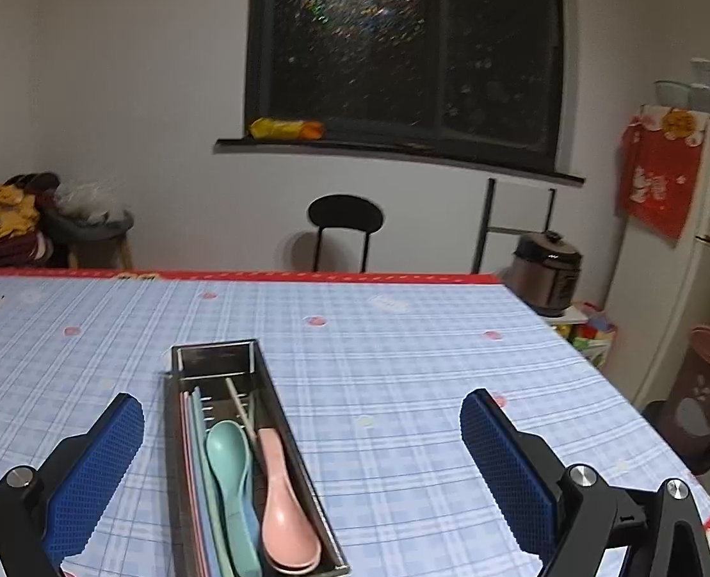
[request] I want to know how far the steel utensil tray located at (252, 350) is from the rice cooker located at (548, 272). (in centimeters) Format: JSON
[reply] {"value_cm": 120.3}
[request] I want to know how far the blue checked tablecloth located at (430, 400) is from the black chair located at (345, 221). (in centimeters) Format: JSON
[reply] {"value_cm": 91.1}
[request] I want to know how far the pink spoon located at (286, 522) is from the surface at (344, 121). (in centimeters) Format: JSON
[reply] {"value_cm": 143.2}
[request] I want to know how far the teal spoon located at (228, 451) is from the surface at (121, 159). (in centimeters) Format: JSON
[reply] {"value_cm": 129.0}
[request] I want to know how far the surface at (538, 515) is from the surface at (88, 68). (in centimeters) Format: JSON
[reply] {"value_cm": 160.2}
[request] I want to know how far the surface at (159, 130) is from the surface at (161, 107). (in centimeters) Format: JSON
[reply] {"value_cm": 8.5}
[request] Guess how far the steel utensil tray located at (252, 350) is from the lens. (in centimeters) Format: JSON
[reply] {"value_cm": 42.4}
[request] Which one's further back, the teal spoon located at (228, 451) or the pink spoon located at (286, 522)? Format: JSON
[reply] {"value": "teal spoon"}
